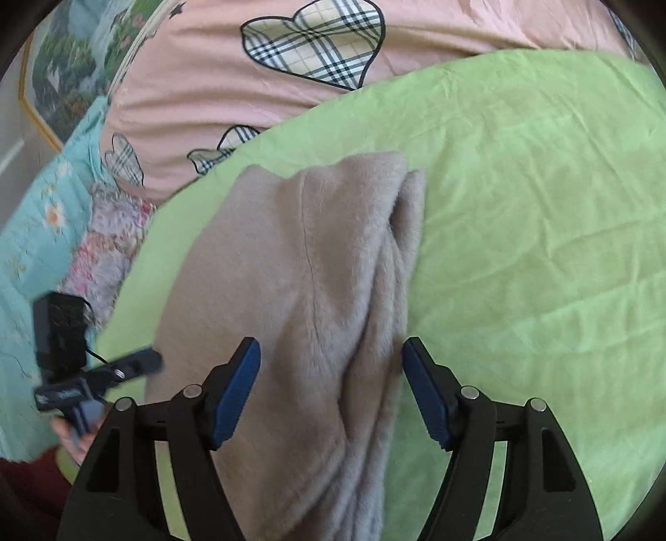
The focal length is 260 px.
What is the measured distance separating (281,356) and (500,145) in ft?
0.763

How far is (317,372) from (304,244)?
0.086m

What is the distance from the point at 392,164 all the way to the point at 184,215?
1.527 ft

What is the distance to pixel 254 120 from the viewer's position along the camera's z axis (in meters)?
0.378

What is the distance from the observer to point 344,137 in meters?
0.290

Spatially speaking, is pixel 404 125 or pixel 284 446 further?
pixel 404 125

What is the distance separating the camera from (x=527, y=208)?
0.431 feet

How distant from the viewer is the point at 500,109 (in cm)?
17.5

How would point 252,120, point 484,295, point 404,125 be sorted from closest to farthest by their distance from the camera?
1. point 484,295
2. point 404,125
3. point 252,120

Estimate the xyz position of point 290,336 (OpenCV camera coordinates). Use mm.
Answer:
(-22, 33, 135)

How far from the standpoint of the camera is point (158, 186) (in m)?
0.546

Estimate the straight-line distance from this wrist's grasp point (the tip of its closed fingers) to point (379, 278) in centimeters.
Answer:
4.4

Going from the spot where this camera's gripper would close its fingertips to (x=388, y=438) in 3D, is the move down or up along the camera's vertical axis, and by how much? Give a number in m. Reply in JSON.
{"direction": "down", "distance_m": 0.042}

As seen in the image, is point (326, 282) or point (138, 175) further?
point (138, 175)

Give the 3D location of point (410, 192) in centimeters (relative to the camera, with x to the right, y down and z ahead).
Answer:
(5.9, -6.1, 17.8)

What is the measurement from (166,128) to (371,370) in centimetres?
57.0

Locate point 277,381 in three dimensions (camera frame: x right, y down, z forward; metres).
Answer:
(-0.029, 0.057, 0.128)

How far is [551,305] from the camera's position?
0.324ft

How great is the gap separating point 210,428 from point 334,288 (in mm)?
94

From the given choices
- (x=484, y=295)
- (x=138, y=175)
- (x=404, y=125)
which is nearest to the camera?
(x=484, y=295)

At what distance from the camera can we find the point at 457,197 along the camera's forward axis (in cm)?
16.9

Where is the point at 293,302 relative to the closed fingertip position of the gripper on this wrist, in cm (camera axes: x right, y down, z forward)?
(-2.3, -2.1, 1.9)

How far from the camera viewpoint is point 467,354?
11.6 centimetres

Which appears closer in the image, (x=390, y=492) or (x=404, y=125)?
(x=390, y=492)

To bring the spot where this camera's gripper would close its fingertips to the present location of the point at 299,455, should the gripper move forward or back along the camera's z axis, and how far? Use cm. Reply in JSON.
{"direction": "back", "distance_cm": 2.8}

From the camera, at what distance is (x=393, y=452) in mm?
107

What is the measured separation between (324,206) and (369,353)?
4.18 inches
